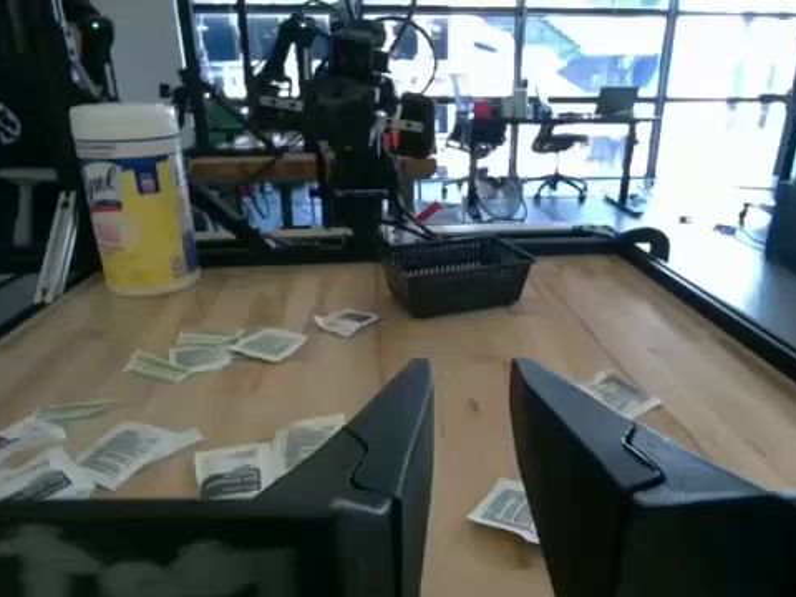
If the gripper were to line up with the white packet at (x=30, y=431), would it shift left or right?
I'd say left.
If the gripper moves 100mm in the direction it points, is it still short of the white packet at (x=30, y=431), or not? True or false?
true
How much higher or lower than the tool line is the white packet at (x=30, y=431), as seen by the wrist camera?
Just 172mm down.
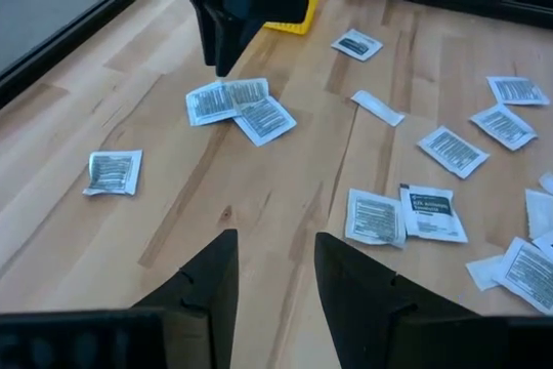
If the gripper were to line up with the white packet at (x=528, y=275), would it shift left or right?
I'd say right.
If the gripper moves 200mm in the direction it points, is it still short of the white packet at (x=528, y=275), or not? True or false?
false
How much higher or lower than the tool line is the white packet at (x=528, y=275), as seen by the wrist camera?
Just 100mm down.
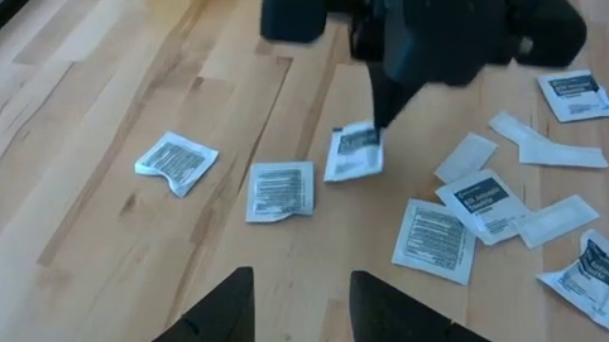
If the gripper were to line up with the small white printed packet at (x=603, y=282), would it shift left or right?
I'd say right.
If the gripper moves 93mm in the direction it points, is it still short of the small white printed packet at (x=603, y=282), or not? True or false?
true
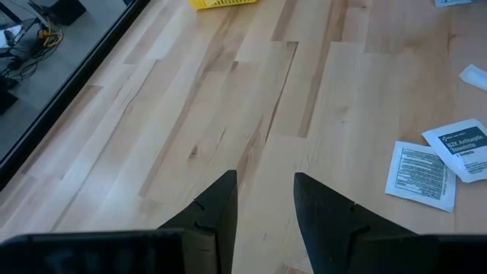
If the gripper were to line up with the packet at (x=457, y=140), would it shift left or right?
I'd say right.
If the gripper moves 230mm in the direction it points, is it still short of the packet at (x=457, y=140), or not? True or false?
false
